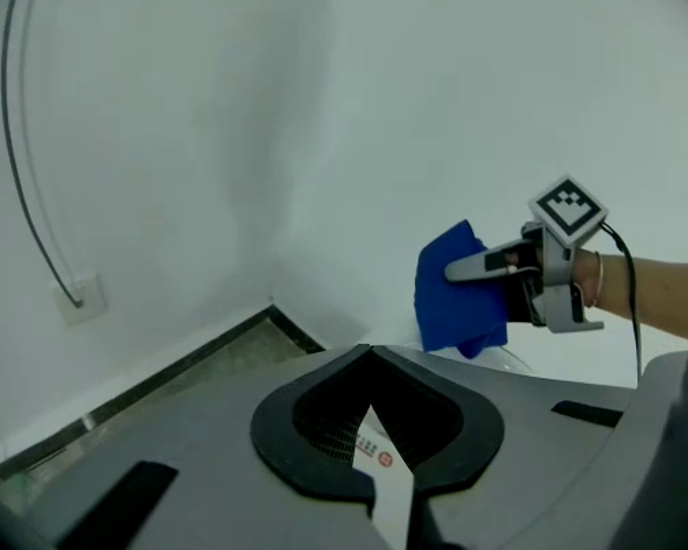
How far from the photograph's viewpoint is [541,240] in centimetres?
14.9

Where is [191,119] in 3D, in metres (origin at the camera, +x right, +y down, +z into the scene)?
(-0.234, -0.220, 0.219)

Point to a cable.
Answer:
(15, 172)

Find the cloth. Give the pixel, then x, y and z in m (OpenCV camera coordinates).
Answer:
(449, 300), at (0.124, 0.033, 0.226)

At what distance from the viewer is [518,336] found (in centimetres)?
46.6

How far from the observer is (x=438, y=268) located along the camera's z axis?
0.807 ft

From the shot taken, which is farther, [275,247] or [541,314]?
[275,247]

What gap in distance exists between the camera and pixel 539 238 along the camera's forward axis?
0.493ft

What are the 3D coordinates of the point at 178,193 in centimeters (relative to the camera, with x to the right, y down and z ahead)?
(-28.5, -12.8, 28.6)

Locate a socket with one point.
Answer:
(81,298)

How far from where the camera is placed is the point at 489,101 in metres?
0.317

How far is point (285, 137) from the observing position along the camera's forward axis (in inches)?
15.54

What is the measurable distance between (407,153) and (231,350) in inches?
33.64

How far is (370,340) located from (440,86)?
0.783m

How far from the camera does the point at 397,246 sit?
54.8 centimetres

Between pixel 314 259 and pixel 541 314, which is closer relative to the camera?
pixel 541 314

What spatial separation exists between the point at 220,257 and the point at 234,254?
4.2cm

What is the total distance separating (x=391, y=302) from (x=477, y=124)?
53.8cm

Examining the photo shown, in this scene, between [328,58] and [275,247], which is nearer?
[328,58]

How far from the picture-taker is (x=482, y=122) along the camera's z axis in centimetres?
34.6
